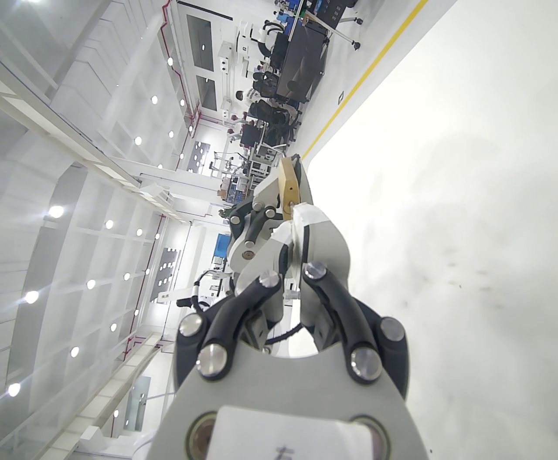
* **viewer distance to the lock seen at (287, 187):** 21 cm
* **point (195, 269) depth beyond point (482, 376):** 621 cm
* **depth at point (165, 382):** 528 cm
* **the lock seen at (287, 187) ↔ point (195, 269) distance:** 692 cm
